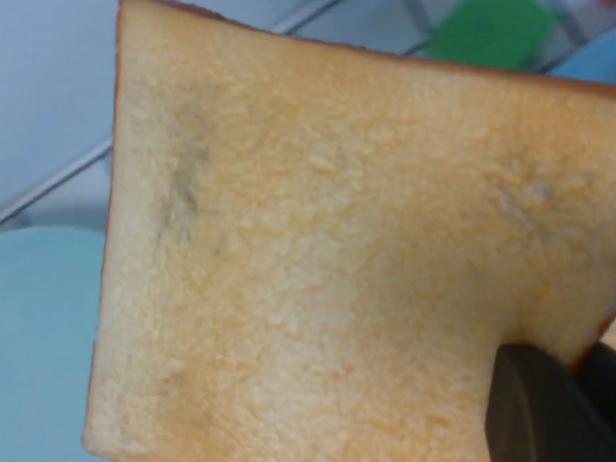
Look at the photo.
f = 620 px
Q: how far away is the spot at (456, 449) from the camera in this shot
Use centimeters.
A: about 10.5 centimeters
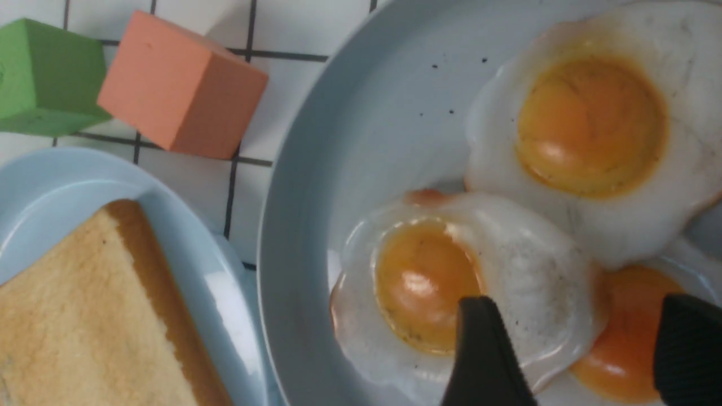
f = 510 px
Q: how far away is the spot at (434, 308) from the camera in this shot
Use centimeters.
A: about 15.8 centimeters
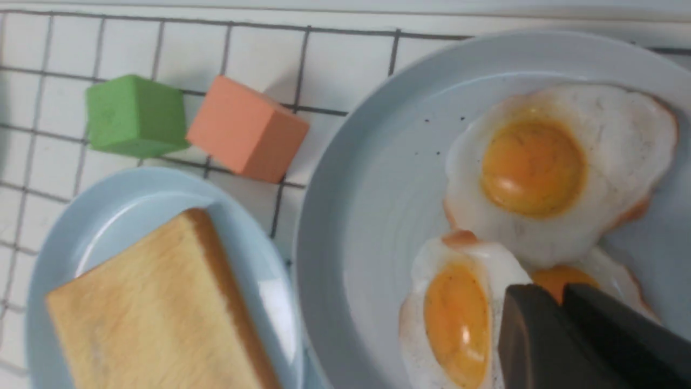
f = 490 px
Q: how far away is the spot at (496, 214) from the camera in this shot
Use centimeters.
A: about 20.7 centimeters
